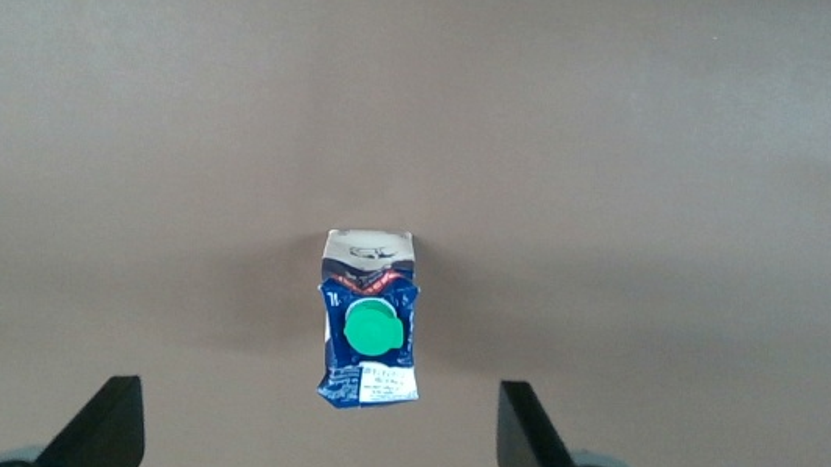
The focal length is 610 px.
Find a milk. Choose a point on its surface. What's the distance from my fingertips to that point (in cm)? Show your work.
Where the fingertips would meet: at (326, 395), depth ≈ 16.4 cm
Milk: at (369, 338), depth ≈ 36.2 cm
Ahead = object depth - fingertip depth = 36.2 - 16.4 = 19.8 cm
Right of the fingertips ≈ 1.3 cm
Down from the fingertips ≈ 3.8 cm
Straight-line distance = sqrt(ahead^2 + right^2 + down^2) = sqrt(19.8^2 + 1.3^2 + 3.8^2) = 20.2 cm
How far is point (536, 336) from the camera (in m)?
0.560
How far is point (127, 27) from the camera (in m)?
0.544
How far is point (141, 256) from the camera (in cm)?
56.1
